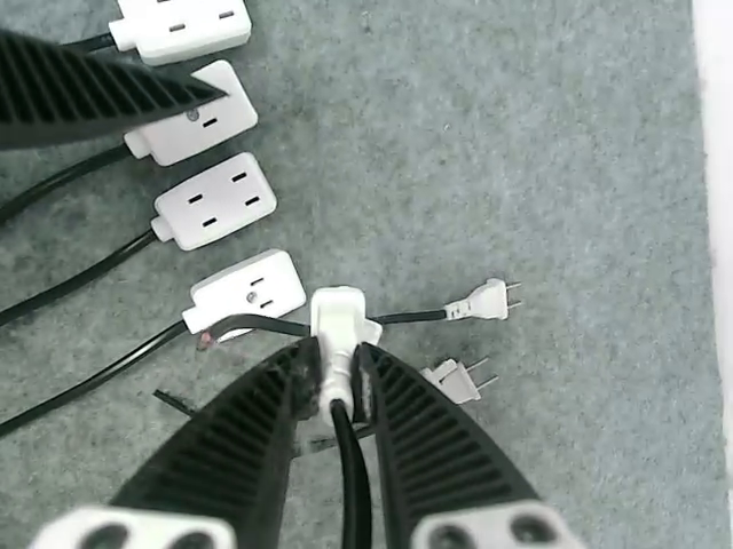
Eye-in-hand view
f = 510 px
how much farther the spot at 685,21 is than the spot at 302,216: 6.4 cm
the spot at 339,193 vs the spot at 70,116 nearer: the spot at 70,116
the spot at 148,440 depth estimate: 25.6 cm
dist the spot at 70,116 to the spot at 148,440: 19.8 cm
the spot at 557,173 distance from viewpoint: 31.4 cm
